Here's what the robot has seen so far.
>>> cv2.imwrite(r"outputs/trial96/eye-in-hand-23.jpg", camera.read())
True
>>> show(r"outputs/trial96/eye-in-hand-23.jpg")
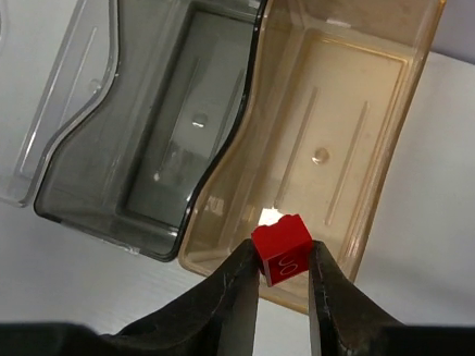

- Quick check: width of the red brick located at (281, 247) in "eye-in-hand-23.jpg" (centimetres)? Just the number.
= 1.7
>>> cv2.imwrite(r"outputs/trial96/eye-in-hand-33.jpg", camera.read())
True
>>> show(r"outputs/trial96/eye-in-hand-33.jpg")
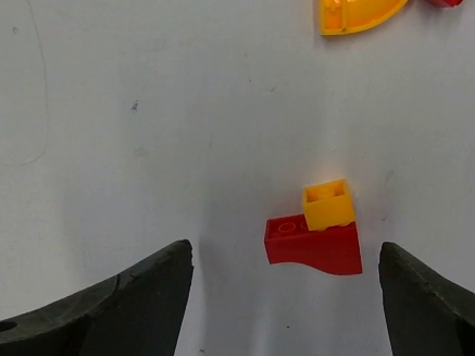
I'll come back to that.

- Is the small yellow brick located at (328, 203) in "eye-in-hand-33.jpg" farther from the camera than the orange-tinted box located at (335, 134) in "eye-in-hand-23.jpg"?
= nope
